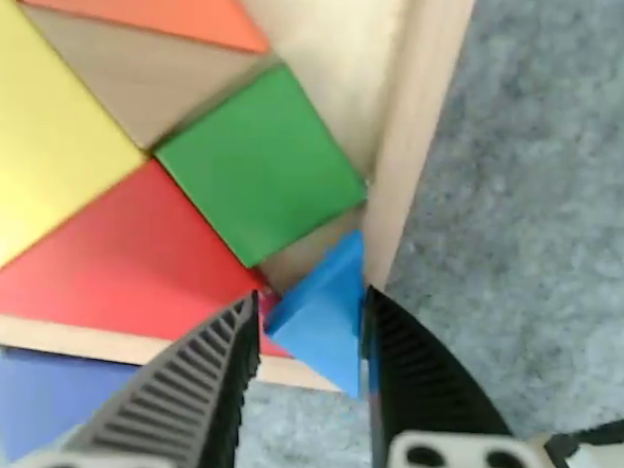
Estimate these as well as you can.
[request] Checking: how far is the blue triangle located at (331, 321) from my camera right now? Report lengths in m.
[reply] Roughly 0.123 m
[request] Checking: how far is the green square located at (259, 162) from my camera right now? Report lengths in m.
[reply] Roughly 0.113 m
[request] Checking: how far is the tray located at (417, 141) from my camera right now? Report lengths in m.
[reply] Roughly 0.117 m
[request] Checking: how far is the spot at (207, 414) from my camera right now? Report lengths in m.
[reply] Roughly 0.085 m
